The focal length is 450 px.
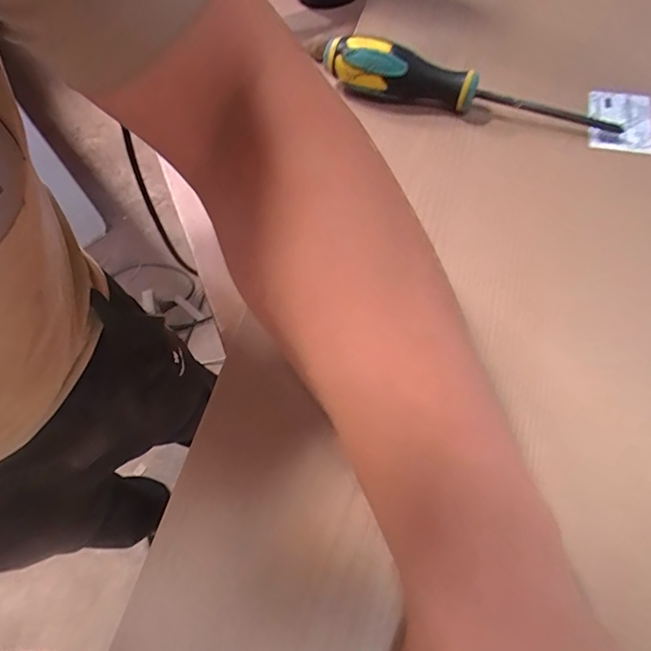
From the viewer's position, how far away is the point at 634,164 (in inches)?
12.23

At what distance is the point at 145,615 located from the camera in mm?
187

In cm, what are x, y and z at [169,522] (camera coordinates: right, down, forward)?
(-7.1, 8.9, 20.5)

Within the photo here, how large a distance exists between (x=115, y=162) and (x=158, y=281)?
1.573 feet

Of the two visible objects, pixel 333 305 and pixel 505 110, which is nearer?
pixel 333 305

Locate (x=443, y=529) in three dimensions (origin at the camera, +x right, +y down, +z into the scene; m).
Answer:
(0.037, 0.064, 0.141)

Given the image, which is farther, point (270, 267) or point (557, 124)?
point (557, 124)

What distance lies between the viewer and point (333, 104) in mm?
183

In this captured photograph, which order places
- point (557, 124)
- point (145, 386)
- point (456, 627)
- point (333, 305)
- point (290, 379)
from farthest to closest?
point (145, 386), point (557, 124), point (290, 379), point (333, 305), point (456, 627)

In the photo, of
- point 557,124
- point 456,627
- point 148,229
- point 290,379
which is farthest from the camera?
point 148,229

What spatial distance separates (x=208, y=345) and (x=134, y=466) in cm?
36.3

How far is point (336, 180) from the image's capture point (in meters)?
0.174

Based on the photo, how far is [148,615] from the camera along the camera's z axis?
0.187 metres

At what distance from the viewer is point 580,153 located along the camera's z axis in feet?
1.043

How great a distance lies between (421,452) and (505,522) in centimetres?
3.4

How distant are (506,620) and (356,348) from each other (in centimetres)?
9.4

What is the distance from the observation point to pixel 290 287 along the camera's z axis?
0.176m

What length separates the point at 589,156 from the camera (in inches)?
12.55

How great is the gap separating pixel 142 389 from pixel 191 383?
17.7 cm

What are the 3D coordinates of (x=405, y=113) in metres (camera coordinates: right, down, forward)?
(0.060, -0.159, 0.339)

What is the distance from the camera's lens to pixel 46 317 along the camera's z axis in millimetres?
312

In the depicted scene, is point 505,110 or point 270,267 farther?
point 505,110
